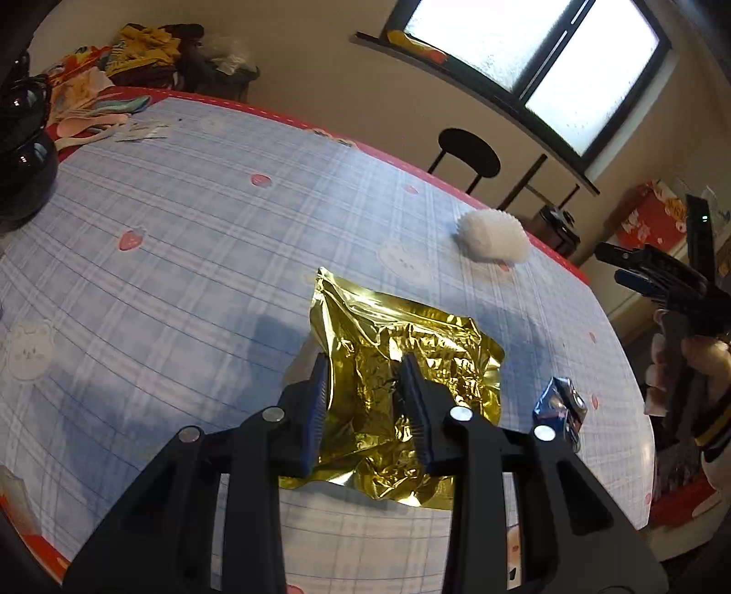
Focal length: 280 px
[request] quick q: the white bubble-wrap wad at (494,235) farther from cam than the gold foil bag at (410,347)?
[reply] yep
